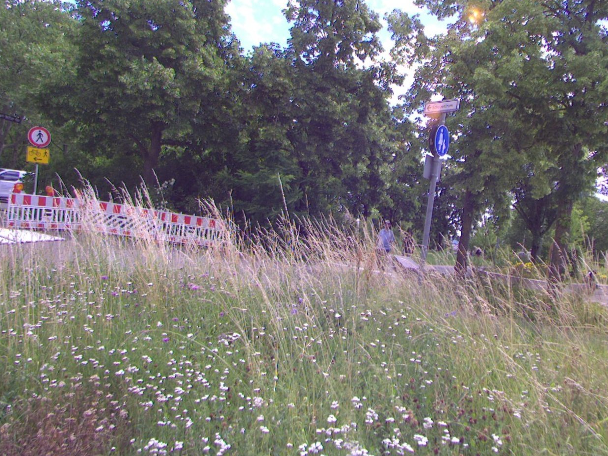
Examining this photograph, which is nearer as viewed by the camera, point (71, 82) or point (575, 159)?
point (575, 159)

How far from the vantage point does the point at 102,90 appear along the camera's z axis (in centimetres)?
1687

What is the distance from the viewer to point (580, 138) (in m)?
10.8

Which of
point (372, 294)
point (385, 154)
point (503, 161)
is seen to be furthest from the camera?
point (385, 154)

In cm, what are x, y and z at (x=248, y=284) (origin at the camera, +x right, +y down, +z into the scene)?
(-63, 64, 574)

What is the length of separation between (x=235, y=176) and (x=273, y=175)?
7.13 ft

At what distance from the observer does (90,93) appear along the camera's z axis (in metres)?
16.9

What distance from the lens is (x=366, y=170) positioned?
67.0 feet

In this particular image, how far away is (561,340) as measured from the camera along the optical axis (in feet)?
19.8

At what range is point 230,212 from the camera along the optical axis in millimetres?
17665

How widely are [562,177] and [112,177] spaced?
15.7m

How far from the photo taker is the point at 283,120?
59.0 feet

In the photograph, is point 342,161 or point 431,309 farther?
point 342,161

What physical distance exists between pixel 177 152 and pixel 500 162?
15.5 metres

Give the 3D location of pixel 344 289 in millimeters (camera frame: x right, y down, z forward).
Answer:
(445, 639, 5227)

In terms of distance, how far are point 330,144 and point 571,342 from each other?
13.8 metres

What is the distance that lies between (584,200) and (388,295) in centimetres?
878

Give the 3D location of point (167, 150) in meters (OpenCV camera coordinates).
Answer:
(-5.39, -2.97, 20.12)

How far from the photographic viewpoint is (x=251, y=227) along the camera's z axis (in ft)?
55.2

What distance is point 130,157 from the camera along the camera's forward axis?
2206cm

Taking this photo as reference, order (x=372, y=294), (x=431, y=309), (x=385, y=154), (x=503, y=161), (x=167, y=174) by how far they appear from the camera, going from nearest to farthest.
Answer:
(x=372, y=294), (x=431, y=309), (x=503, y=161), (x=385, y=154), (x=167, y=174)

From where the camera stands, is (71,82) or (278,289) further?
(71,82)

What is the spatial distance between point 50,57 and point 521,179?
17698mm
